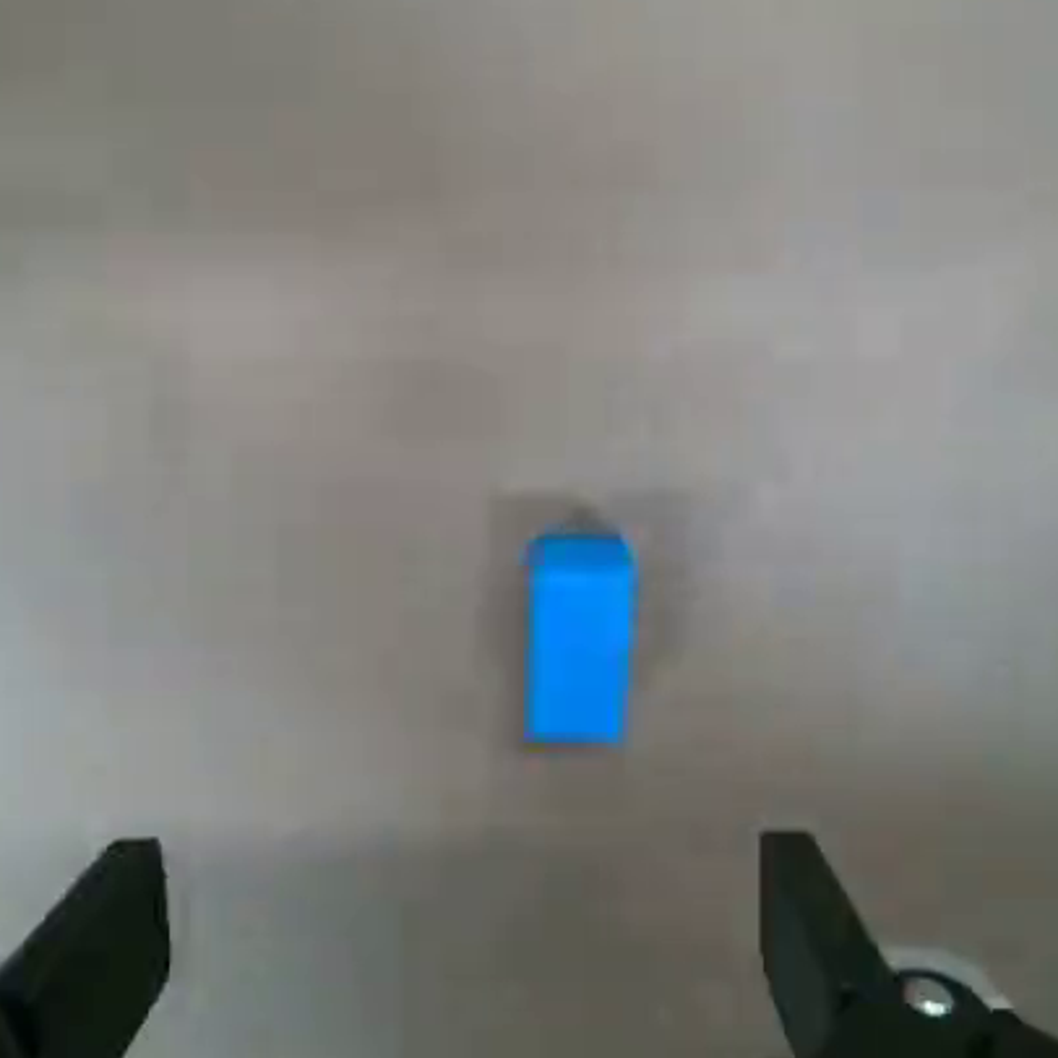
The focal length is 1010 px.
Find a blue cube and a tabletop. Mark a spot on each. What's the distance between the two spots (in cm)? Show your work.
Blue cube: pixel (579, 634), depth ≈ 20.8 cm
Tabletop: pixel (994, 246), depth ≈ 21.2 cm
Gap across the image ≈ 12.0 cm
Depth gap = 21.2 - 20.8 = 0.4 cm
Distance = √(gap across the image² + depth gap²) = √(12.0² + 0.4²) = 12.0 cm
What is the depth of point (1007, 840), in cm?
25.8
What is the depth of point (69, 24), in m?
0.19
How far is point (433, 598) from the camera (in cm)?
23.0
